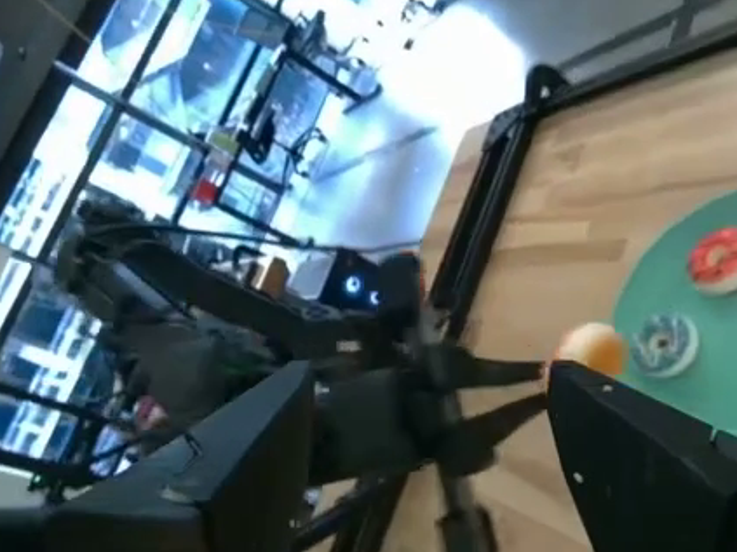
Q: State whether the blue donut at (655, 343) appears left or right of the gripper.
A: Right
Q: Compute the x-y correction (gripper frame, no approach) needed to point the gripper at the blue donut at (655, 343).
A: 18.5 cm right, 12.4 cm down
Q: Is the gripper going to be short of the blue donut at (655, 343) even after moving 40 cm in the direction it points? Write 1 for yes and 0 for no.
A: 0
